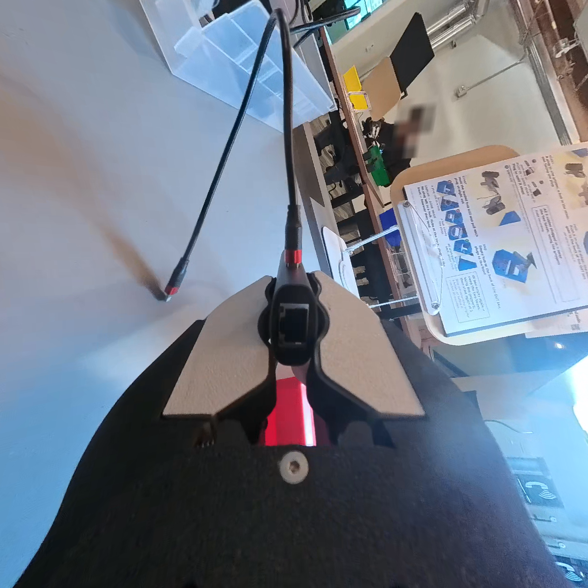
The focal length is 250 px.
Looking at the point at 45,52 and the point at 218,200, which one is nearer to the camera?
the point at 45,52

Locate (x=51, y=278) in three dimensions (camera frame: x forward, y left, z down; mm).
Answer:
(121, 119, -7)

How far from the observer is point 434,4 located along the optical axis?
145.53 inches

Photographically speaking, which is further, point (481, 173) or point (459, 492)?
point (481, 173)

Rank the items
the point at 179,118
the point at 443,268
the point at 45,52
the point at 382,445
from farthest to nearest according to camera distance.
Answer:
the point at 443,268 → the point at 179,118 → the point at 45,52 → the point at 382,445

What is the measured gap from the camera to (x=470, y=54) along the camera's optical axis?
12.314 ft

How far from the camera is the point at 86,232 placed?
0.140 m

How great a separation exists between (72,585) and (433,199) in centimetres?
55.6

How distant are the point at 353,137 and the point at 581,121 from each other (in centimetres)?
386.1

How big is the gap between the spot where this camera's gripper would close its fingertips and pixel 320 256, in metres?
0.335

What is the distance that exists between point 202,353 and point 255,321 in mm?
22

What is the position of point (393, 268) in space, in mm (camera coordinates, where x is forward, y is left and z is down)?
(1623, -658, -168)

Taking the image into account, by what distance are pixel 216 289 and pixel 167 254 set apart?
49mm

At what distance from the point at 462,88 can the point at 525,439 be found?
4.891 meters

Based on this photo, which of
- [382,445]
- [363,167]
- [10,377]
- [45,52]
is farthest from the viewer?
[363,167]

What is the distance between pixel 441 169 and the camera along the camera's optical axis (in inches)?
18.17

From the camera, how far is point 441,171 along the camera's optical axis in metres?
0.461

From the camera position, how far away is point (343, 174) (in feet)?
7.467

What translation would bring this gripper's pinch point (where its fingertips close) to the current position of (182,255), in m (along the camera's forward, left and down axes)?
(0.032, 0.079, -0.019)

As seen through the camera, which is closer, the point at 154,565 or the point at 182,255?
the point at 154,565

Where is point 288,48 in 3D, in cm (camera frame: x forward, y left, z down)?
(10.1, 0.2, -10.1)

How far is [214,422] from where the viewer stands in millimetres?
62

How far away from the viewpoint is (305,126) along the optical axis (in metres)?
0.608

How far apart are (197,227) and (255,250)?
0.092 meters

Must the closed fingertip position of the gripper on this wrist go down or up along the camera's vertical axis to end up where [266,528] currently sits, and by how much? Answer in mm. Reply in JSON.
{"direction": "down", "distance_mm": 48}

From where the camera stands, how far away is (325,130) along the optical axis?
2.229 metres

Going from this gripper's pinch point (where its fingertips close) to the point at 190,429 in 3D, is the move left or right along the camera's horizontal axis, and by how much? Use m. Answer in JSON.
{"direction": "left", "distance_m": 0.025}
